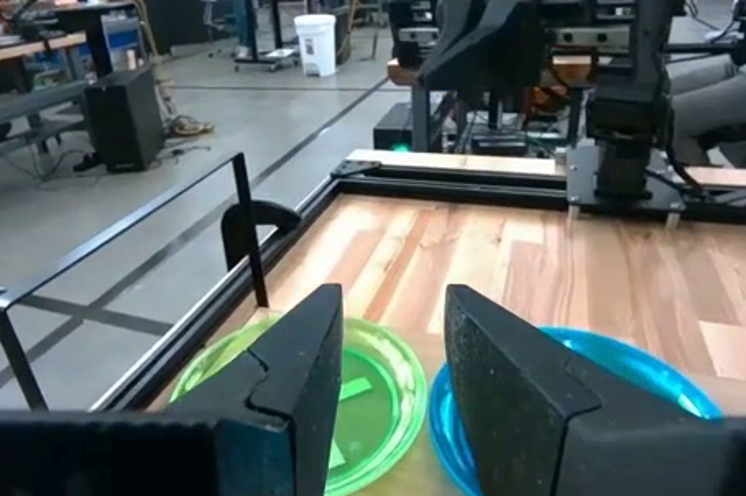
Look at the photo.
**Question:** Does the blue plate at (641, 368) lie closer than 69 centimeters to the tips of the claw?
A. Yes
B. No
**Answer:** A

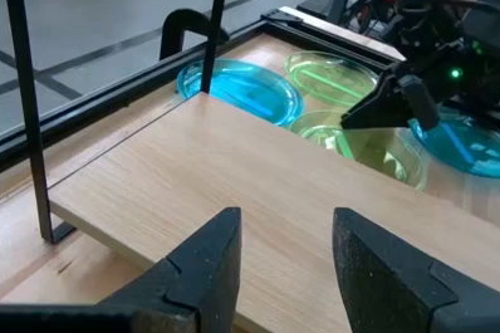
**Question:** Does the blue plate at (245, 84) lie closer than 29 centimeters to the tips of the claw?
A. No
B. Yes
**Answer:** A

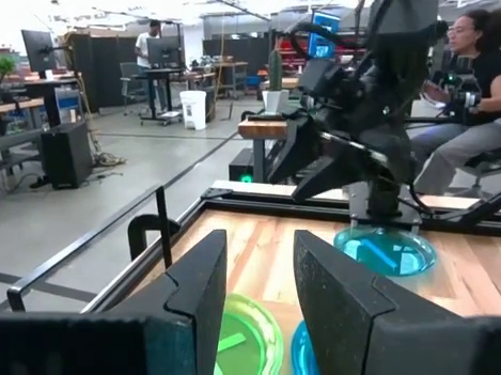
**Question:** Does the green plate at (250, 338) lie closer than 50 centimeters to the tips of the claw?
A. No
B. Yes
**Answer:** B

